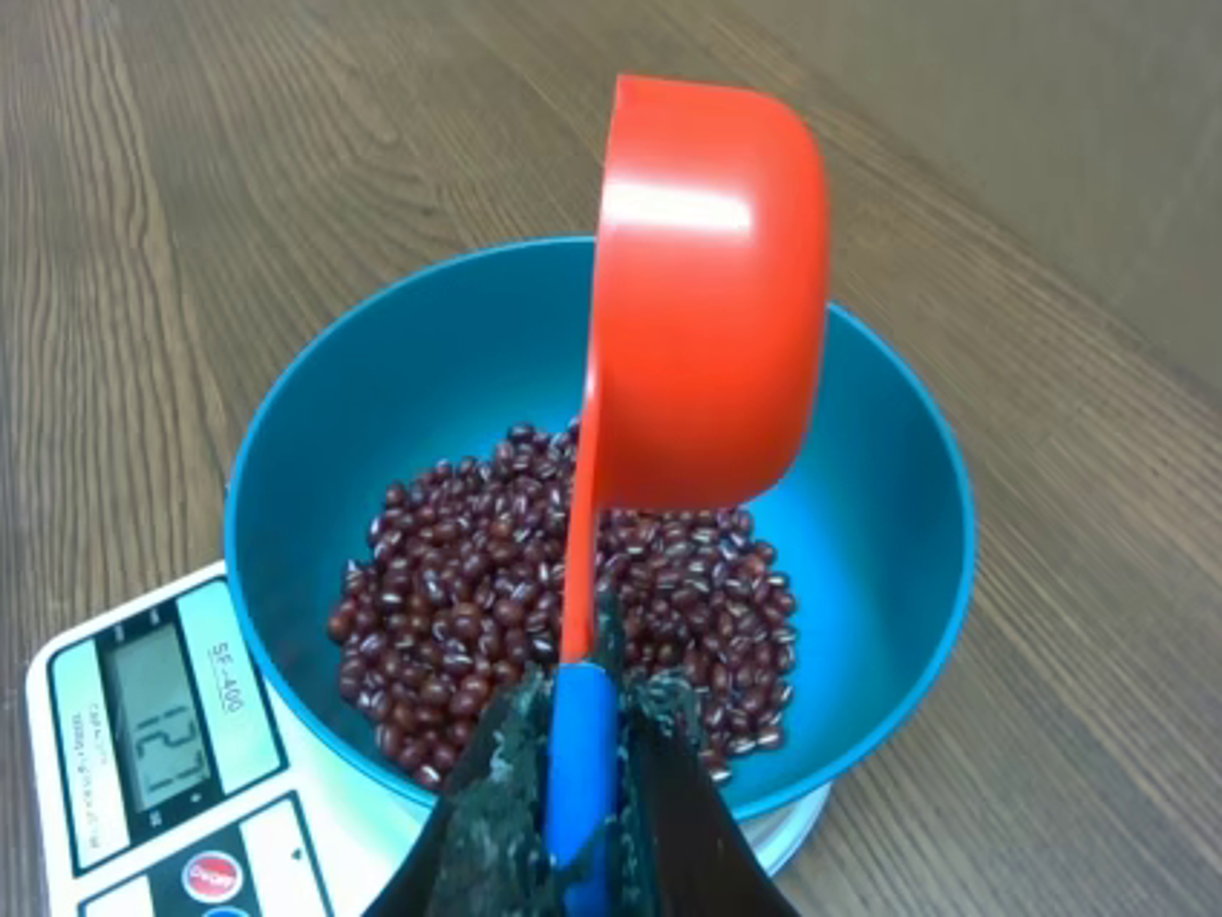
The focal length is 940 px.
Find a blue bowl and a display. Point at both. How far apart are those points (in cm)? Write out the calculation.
Blue bowl: pixel (448, 364), depth ≈ 27.8 cm
Display: pixel (159, 728), depth ≈ 25.8 cm
Difference across the image ≈ 12.7 cm
Depth difference = 27.8 − 25.8 = 2.0 cm
Distance = √(difference across the image² + depth difference²) = √(12.7² + 2.0²) = 12.9 cm
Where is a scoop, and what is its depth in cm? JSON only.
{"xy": [710, 278], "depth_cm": 10.9}
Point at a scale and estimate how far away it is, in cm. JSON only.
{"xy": [208, 817], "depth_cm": 24.0}
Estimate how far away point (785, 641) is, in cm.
25.1
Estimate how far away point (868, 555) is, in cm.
24.4
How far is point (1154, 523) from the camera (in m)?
0.342
